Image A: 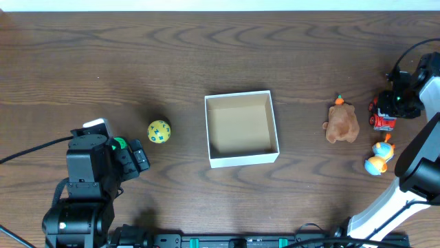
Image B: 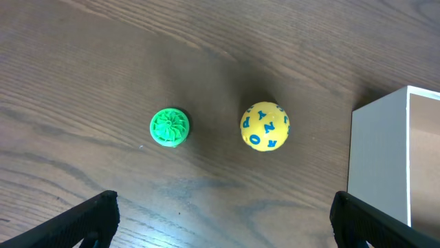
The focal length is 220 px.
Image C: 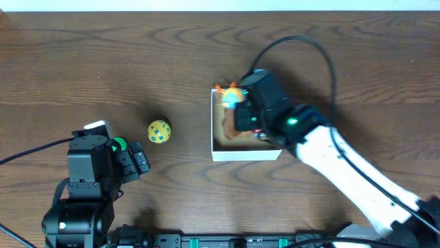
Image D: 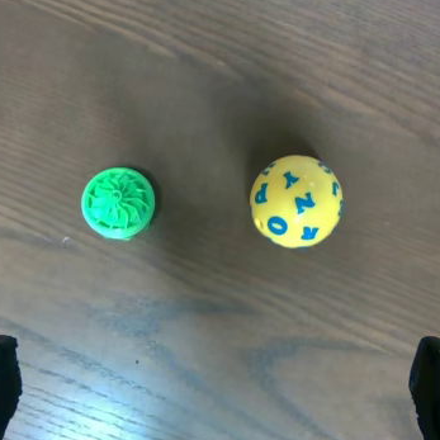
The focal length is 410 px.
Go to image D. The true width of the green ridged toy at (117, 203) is 2.0 inches.
